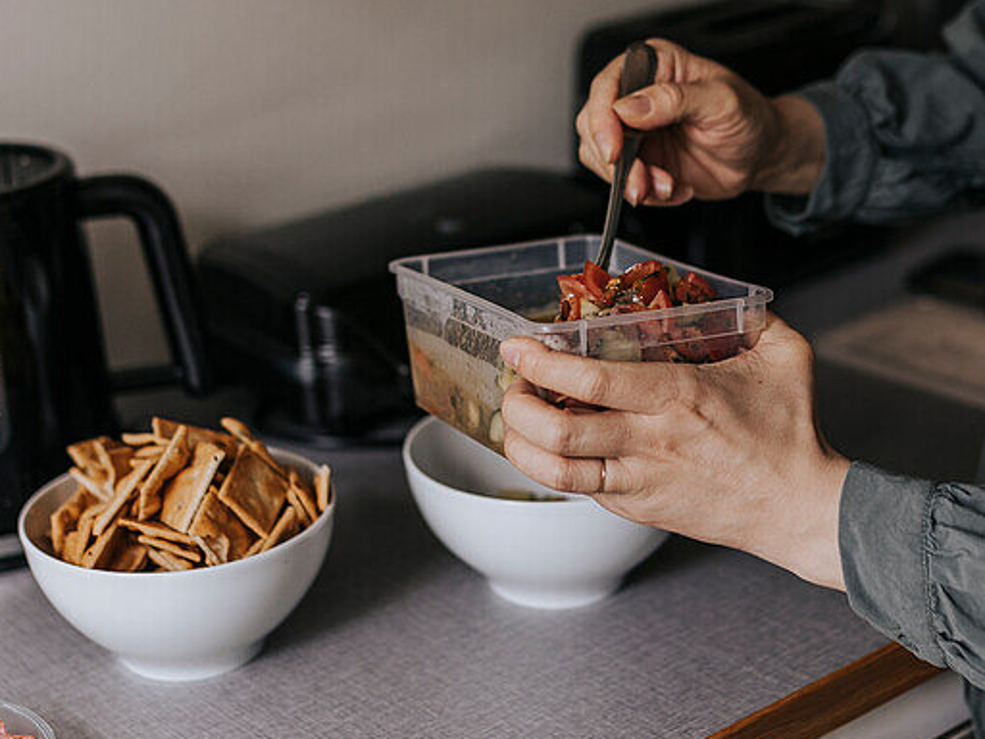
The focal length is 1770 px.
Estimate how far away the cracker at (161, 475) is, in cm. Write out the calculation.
Edge pixels: (187, 429), (140, 518)
Physical span ~ 6.2 cm
Span in pixels = sqrt((187 - 140)**2 + (518 - 429)**2) = 101 px
Distance from the camera = focal length * physical span / span in pixels = 1770 * 6.2 / 101 = 108.7 cm
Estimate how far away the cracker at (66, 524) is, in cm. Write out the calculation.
Edge pixels: (81, 489), (58, 558)
Physical span ~ 4.5 cm
Span in pixels = sqrt((81 - 58)**2 + (558 - 489)**2) = 73 px
Distance from the camera = focal length * physical span / span in pixels = 1770 * 4.5 / 73 = 109.1 cm
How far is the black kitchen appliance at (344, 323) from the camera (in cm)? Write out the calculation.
Edge pixels: (200, 308), (602, 201)
Physical span ~ 33.5 cm
Span in pixels = sqrt((602 - 200)**2 + (308 - 201)**2) = 416 px
Distance from the camera = focal length * physical span / span in pixels = 1770 * 33.5 / 416 = 142.5 cm
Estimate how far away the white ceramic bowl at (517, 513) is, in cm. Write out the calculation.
Edge pixels: (406, 437), (648, 558)
Physical span ~ 17.6 cm
Span in pixels = sqrt((648 - 406)**2 + (558 - 437)**2) = 271 px
Distance from the camera = focal length * physical span / span in pixels = 1770 * 17.6 / 271 = 115.0 cm
